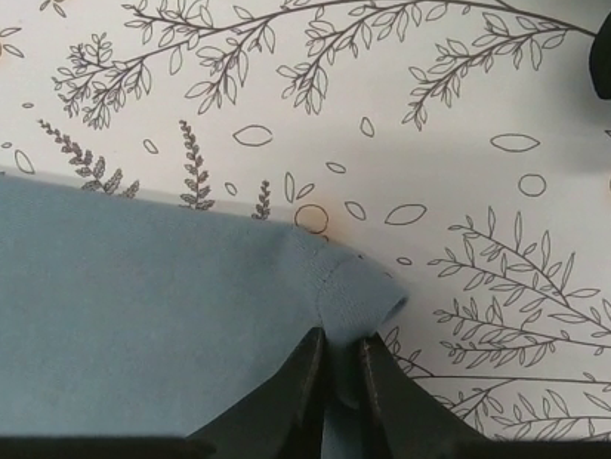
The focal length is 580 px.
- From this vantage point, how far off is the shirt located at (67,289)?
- 6.7 inches
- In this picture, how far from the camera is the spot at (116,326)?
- 6.6 inches
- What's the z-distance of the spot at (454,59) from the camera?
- 5.6 inches
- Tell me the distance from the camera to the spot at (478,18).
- 5.5 inches
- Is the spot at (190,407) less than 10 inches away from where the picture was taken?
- Yep
